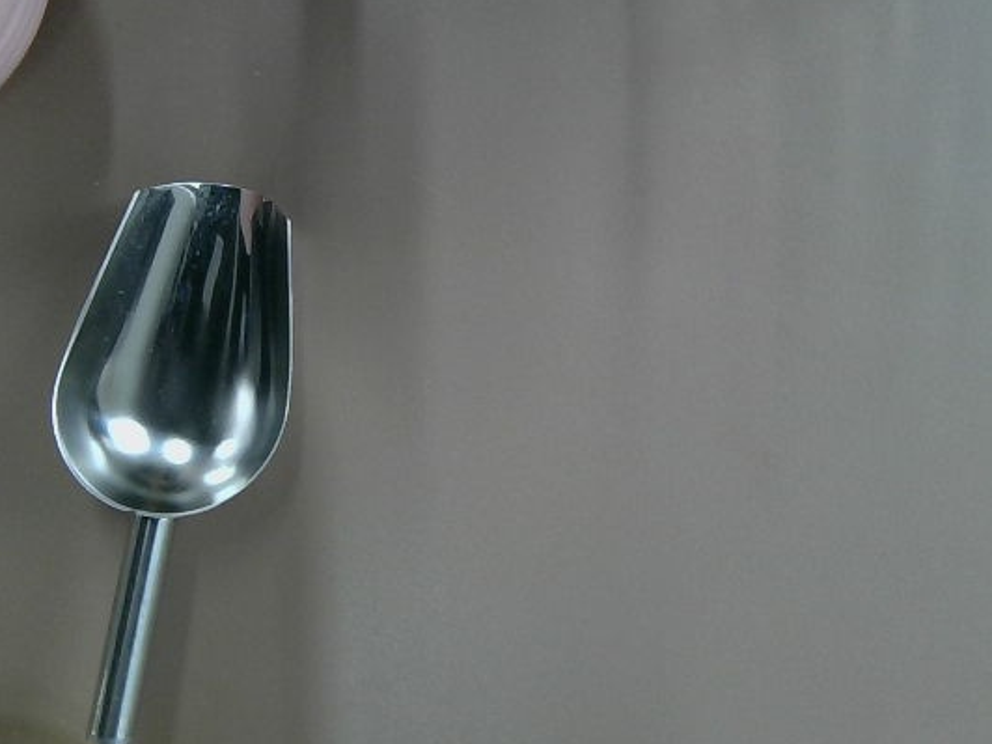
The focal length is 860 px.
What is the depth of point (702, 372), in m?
0.401
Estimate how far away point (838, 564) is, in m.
0.405
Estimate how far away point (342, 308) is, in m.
0.399
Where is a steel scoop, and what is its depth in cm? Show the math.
Position in the image: (181, 366)
Opposite edges: (53, 417), (239, 494)
Size in the image = √((239 − 53)² + (494 − 417)²) = 201 px
Real size ≈ 8.3 cm
Depth = focal length × real size / size in the image = 860 × 8.3 / 201 = 35.5 cm
